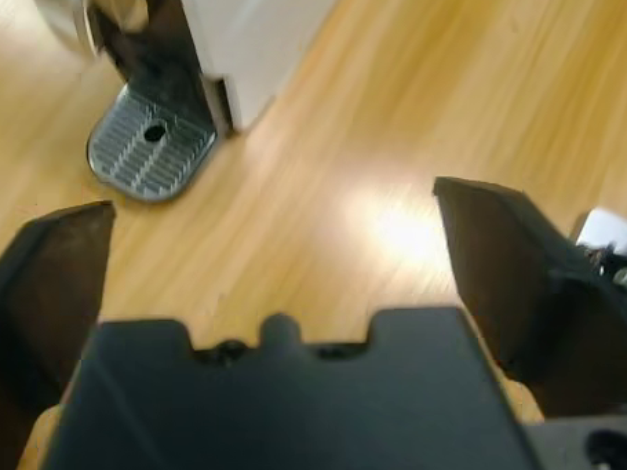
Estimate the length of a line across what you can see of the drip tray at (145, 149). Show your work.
Real span ≈ 8.5 cm
Opposite edges: (98, 123), (195, 172)
Span in the image = √((195 - 98)² + (172 - 123)²) = 109 px
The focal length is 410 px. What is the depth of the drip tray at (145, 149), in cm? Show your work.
Depth = focal length · real span / span in the image = 410 · 8.5 / 109 = 32.0 cm
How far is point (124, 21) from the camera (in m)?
0.190
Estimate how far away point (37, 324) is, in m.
0.082
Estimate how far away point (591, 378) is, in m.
0.070
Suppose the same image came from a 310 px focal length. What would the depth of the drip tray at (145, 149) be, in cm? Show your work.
Depth = focal length · real span / span in the image = 310 · 8.5 / 109 = 24.2 cm
